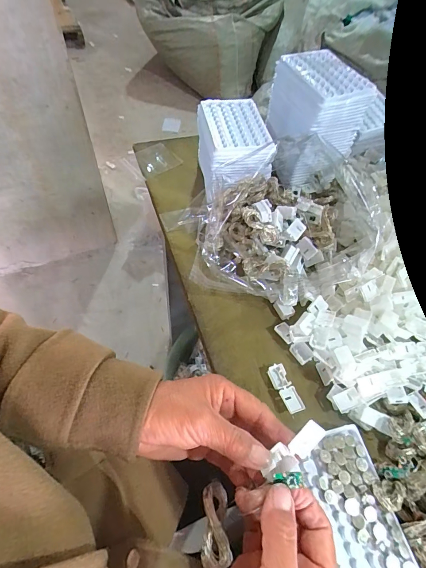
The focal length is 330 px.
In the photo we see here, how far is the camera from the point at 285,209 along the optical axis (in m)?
0.44

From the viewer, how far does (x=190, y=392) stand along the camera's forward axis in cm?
26.2

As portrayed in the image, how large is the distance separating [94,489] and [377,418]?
0.29 m

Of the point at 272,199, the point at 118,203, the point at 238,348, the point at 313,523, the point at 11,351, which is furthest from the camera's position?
the point at 118,203

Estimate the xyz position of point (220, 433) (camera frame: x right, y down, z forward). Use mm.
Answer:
(6, 110, 244)

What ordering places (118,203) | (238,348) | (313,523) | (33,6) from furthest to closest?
(118,203) > (33,6) > (238,348) > (313,523)

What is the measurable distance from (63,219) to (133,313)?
1.332 feet

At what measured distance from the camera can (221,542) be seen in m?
0.23

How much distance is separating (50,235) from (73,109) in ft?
1.45

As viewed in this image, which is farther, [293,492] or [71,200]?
[71,200]

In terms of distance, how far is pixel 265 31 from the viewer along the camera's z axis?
178.6 cm

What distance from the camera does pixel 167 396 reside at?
25.3cm

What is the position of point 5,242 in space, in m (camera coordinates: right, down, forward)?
(-0.693, -0.138, 1.104)

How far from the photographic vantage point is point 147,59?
198.1 cm

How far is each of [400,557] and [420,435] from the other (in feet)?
0.37

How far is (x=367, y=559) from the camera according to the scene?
0.28m

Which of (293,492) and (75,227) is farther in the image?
(75,227)

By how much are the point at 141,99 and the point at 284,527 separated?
206.0cm

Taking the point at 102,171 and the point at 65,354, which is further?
the point at 102,171

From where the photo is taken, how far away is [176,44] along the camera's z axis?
5.561 feet

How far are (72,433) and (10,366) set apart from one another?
0.229 feet

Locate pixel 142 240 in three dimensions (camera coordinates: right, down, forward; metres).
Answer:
(-0.274, -0.169, 1.281)

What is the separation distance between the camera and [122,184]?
1.50m
